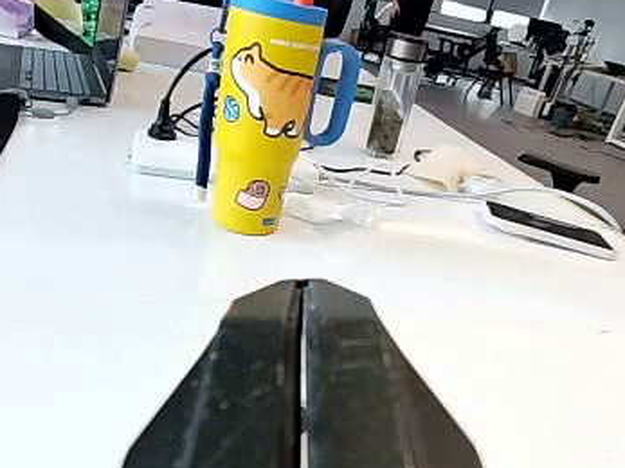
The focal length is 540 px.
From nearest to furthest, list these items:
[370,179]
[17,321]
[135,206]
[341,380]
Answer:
[341,380] → [17,321] → [135,206] → [370,179]

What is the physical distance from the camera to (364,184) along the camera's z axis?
627 millimetres

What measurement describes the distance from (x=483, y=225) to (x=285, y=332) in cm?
55.2

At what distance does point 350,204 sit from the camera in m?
0.565

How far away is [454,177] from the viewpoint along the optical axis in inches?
27.63

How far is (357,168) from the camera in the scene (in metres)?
0.676

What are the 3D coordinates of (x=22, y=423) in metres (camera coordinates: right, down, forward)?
(-0.132, 0.087, 0.242)

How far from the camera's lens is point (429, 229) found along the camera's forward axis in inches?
21.77

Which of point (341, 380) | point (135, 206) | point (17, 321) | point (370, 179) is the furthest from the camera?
point (370, 179)

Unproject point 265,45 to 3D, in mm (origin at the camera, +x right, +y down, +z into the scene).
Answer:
(-33, -131, 385)

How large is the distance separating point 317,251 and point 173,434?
39.6 cm

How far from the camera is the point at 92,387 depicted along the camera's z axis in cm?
27.0

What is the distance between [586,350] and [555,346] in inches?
1.03

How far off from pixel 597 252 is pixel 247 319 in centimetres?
59.1

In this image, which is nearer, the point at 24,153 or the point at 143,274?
the point at 143,274

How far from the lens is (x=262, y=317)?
77mm

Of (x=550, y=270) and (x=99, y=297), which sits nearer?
(x=99, y=297)

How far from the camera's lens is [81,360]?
28.4 cm

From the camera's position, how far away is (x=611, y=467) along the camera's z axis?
0.979ft

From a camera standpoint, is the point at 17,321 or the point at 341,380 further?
the point at 17,321

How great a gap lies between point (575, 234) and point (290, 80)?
14.99 inches

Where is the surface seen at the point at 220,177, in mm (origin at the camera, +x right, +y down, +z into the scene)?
(-75, -46, 441)

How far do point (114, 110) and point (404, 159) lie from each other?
0.388 m
